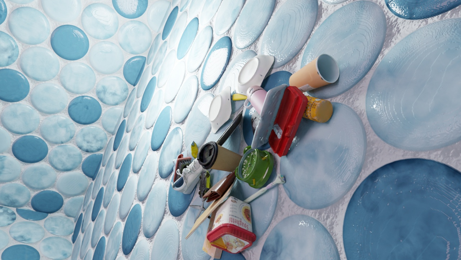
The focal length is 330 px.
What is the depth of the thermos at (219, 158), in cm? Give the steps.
Opposite edges: (199, 150), (235, 168)
True size parallel to the image plane: about 13.1 cm
Apparent size = sqrt((235 - 199)^2 + (168 - 150)^2) = 40 px
Distance from the camera = focal length * true size / apparent size = 330 * 13.1 / 40 = 108.1 cm
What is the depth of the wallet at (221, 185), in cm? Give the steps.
Opposite edges: (206, 201), (235, 175)
True size parallel to the image plane: about 12.5 cm
Apparent size = sqrt((235 - 206)^2 + (201 - 175)^2) = 39 px
Distance from the camera = focal length * true size / apparent size = 330 * 12.5 / 39 = 105.8 cm
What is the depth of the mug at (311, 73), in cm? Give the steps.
Opposite edges: (290, 85), (331, 56)
True size parallel to the image plane: about 13.6 cm
Apparent size = sqrt((331 - 290)^2 + (85 - 56)^2) = 50 px
Distance from the camera = focal length * true size / apparent size = 330 * 13.6 / 50 = 89.8 cm
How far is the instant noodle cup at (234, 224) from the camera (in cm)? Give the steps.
Opposite edges: (231, 196), (231, 253)
True size parallel to the image plane: about 16.4 cm
Apparent size = 253 - 196 = 57 px
Distance from the camera = focal length * true size / apparent size = 330 * 16.4 / 57 = 94.9 cm
